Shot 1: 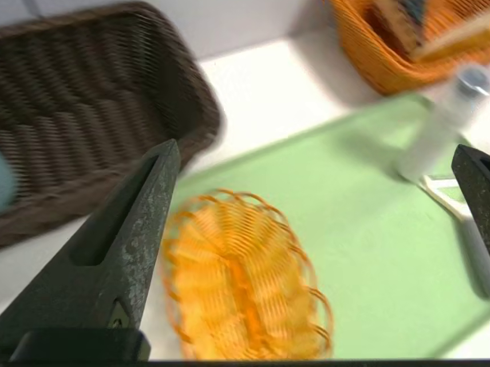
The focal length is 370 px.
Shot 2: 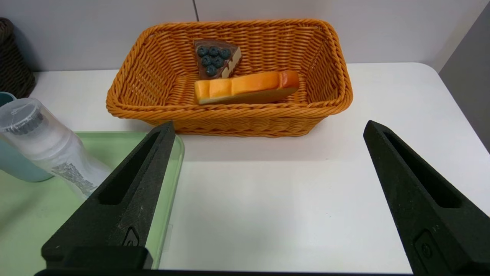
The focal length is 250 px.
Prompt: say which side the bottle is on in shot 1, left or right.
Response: Right.

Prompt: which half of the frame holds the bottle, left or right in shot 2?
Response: Left.

